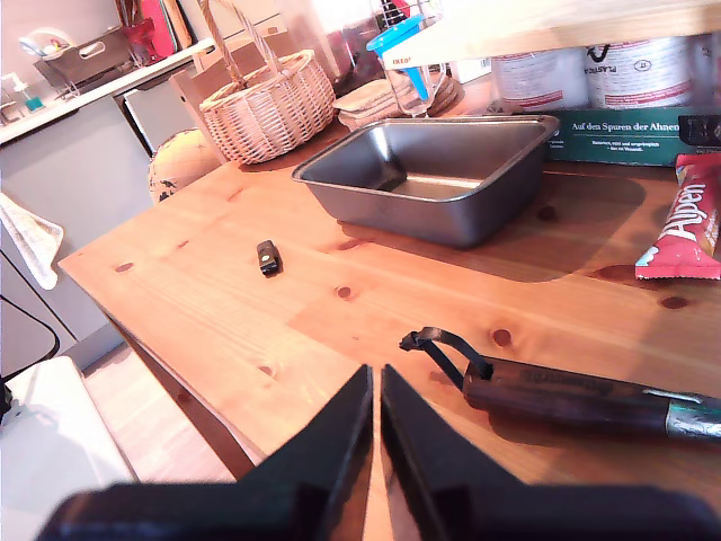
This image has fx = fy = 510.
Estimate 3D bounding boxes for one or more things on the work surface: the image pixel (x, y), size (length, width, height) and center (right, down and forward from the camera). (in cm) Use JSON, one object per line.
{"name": "dark wooden handle", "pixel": [513, 388], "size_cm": [9.6, 2.2, 3.1], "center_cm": [10.4, 7.1, 26.8]}

